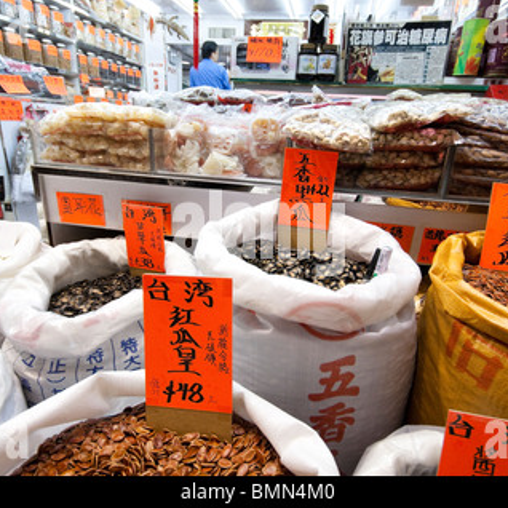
Prompt: What depth does the camera see the person behind counter at? Give it in centimeters. Use a full sentence.
Response: The z-distance from the camera to the person behind counter is 370.7 centimeters.

Prompt: What depth does the camera see the sack of brown seeds at (133, 444) at? Give it in centimeters. Use a full sentence.
Response: The z-distance from the camera to the sack of brown seeds at (133, 444) is 67.1 centimeters.

Prompt: What depth does the camera see the surface at (254, 334) at? Give it in centimeters. Use a full sentence.
Response: The z-distance from the camera to the surface at (254, 334) is 74.6 centimeters.

Prompt: What depth does the camera see the pile of dried seeds at (150, 452) at? Give it in centimeters. Use a full sentence.
Response: The z-distance from the camera to the pile of dried seeds at (150, 452) is 65.4 centimeters.

